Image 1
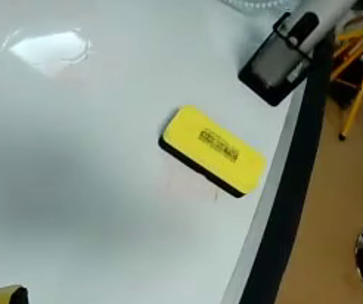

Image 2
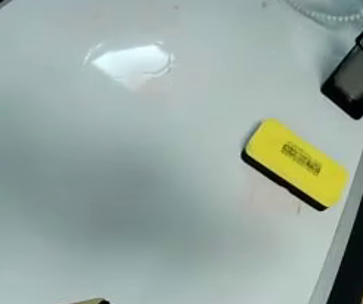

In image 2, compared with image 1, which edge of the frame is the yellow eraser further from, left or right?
Left
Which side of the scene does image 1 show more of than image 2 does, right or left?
Right
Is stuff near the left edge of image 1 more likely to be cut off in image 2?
No
